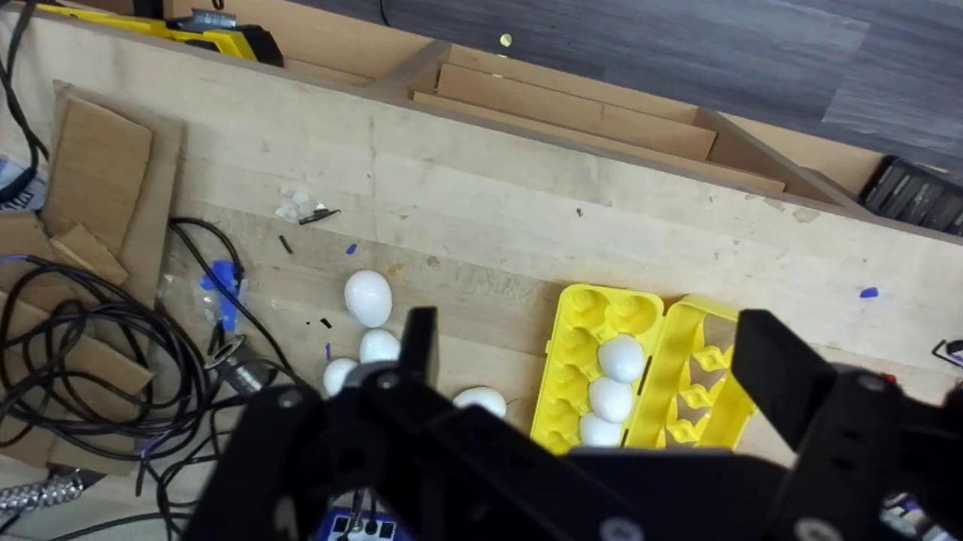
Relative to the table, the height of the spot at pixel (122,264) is 2.5 cm.
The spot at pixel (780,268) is 0.0 cm above the table.
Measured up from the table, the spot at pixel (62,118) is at 3.1 cm.
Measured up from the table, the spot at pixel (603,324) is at 2.8 cm.
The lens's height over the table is 50.1 cm.
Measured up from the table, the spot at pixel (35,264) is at 4.4 cm.
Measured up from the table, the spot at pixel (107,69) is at 0.0 cm.
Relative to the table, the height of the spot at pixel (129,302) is 3.3 cm.
